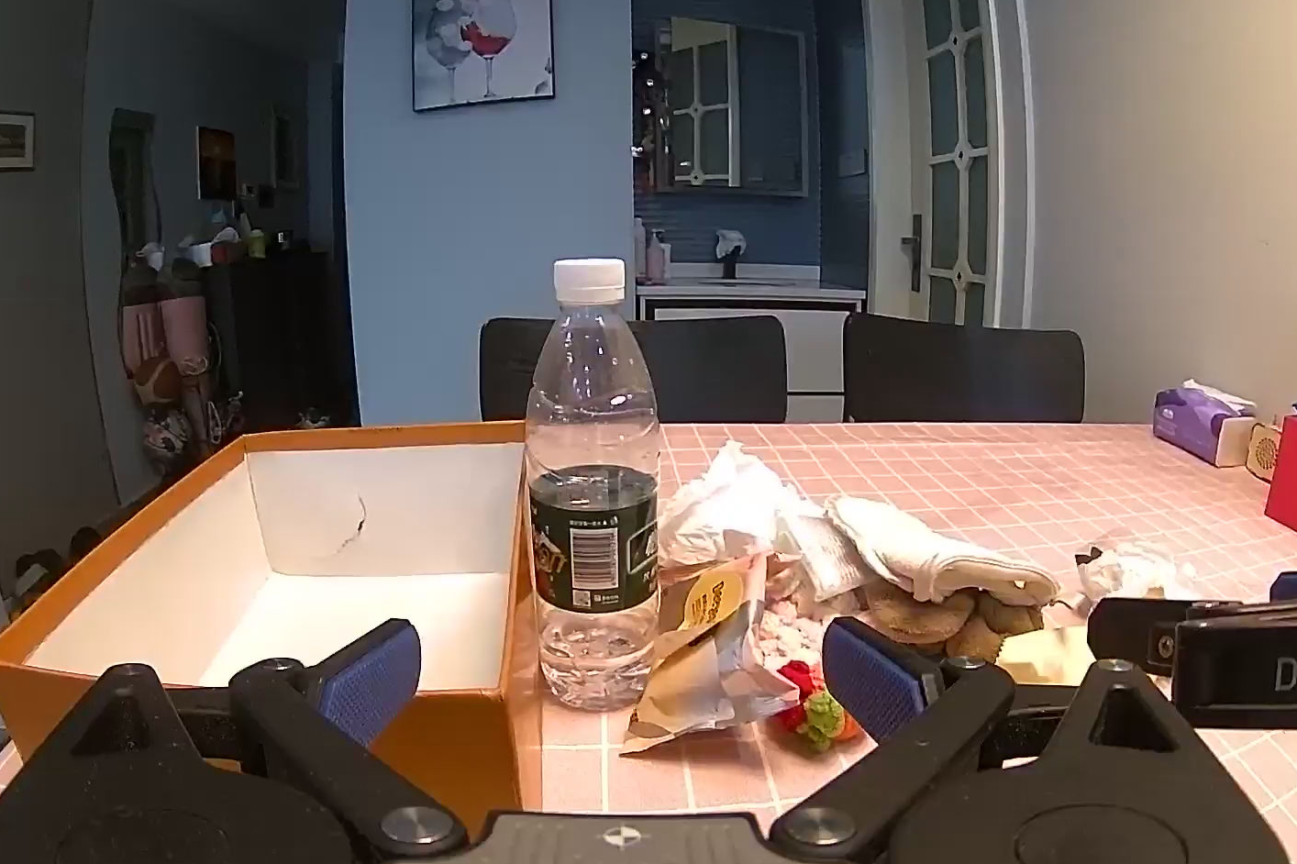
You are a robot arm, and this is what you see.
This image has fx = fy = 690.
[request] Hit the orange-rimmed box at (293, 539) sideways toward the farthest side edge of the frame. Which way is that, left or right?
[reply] right
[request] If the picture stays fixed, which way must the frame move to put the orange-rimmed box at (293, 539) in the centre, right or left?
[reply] left
